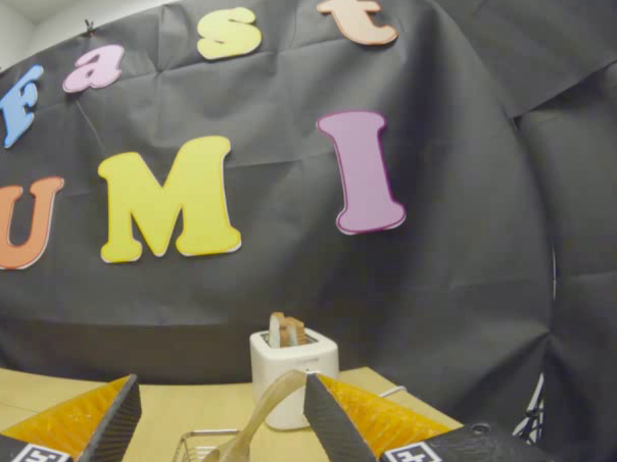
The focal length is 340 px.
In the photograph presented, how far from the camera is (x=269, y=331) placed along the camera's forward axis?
25.99 inches

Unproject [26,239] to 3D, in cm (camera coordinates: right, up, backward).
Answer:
(-79.0, -0.8, -70.9)

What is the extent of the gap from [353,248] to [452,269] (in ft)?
0.79

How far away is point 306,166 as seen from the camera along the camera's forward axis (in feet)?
2.45

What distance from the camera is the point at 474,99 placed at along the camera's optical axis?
2.444 feet

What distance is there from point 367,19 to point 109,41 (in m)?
0.88

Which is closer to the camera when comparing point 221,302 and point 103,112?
point 221,302

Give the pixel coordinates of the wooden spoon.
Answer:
(252, 426)

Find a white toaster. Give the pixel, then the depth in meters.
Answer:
[293,360], 0.470 meters

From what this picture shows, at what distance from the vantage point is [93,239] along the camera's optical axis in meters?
0.72

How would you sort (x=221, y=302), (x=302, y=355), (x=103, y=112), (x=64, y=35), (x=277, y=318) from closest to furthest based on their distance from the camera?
(x=302, y=355), (x=277, y=318), (x=221, y=302), (x=103, y=112), (x=64, y=35)

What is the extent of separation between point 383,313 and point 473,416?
403mm

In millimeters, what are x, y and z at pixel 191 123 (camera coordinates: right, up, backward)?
(-280, 318, -783)

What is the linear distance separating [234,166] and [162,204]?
19.7 centimetres

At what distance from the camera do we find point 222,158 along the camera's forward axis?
0.76 meters

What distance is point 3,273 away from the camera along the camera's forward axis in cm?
67.8

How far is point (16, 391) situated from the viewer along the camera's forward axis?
480 millimetres

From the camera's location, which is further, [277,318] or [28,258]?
[28,258]

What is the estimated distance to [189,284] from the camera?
2.288ft
